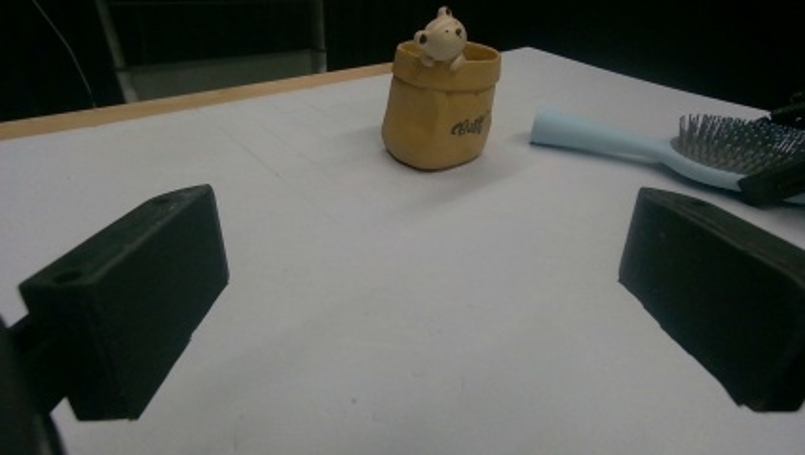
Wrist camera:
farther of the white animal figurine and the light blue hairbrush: light blue hairbrush
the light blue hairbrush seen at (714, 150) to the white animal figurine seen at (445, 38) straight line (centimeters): 23.6
